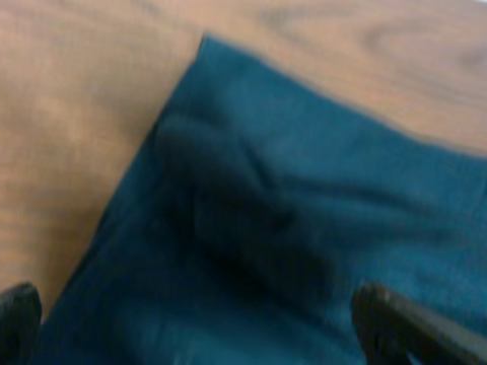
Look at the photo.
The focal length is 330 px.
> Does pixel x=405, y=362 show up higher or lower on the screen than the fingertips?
lower
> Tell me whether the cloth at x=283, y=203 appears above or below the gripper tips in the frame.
above
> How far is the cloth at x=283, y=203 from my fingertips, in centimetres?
12.5
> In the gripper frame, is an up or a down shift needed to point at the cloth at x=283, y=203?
down
